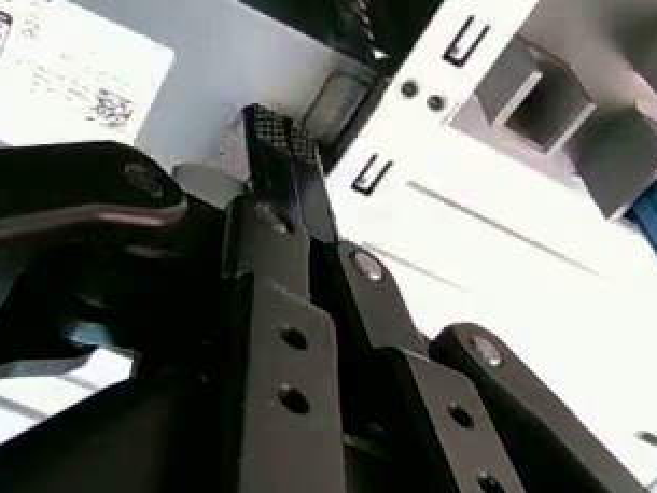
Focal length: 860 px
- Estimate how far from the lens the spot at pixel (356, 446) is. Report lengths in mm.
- roughly 96 mm
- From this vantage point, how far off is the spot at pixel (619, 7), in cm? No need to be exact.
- roughly 36 cm
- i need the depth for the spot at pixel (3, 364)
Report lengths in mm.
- roughly 101 mm
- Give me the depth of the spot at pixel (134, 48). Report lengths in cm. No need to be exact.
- roughly 20 cm
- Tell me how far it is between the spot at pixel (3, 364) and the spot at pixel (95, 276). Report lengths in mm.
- roughly 16 mm
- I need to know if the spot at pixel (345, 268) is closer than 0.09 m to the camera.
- no
